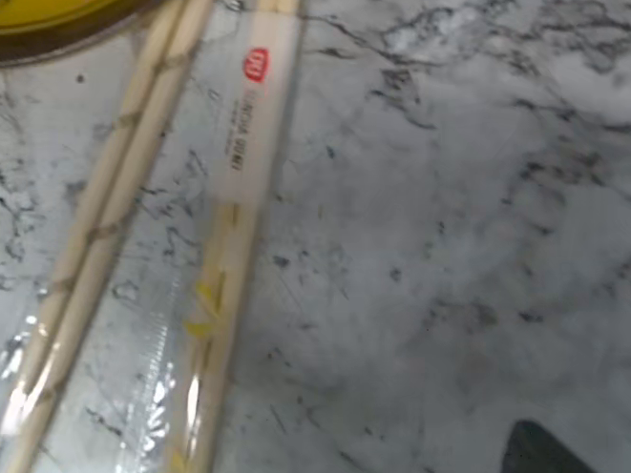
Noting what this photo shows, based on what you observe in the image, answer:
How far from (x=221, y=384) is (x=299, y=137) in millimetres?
52

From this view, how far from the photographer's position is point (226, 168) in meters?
0.135

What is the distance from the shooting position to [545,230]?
13.6 centimetres

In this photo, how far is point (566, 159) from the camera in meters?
0.135

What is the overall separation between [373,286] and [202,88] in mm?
53

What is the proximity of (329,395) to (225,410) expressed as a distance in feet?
0.074

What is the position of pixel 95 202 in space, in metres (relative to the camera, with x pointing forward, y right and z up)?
(0.139, -0.050, 0.007)

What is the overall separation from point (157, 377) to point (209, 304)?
20 mm

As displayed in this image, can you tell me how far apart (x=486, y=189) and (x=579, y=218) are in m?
0.017

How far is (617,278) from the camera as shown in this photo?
0.136 meters

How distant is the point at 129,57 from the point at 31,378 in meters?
0.072

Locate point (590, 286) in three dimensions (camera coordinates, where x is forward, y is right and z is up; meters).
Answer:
(0.137, 0.049, -0.007)

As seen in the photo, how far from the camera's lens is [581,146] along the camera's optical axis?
13.4 cm

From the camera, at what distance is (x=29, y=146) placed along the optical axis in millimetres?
143

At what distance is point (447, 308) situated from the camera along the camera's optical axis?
0.139 meters

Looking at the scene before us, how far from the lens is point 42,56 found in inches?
4.80

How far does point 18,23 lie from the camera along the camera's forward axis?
0.130 m

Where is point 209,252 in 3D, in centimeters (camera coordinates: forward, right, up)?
(13.9, -2.4, -0.3)
